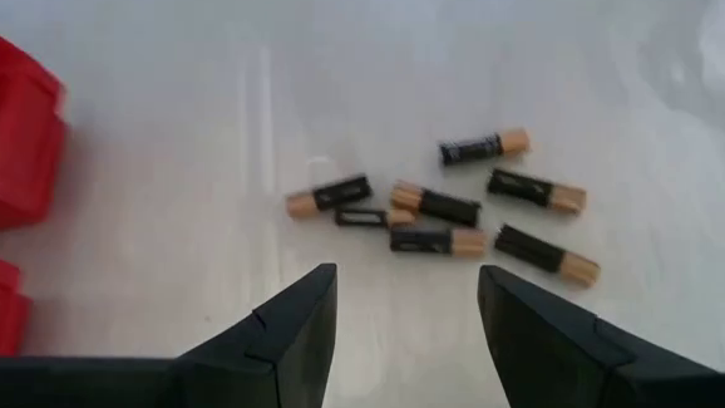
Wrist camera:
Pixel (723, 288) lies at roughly 19 centimeters from the camera.
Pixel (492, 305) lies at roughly 9 centimeters from the camera.
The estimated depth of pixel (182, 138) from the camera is 27 centimeters.
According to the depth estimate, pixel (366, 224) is 22 centimeters from the camera.
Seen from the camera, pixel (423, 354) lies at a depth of 20 centimeters.
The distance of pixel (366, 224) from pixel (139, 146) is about 17 centimeters.
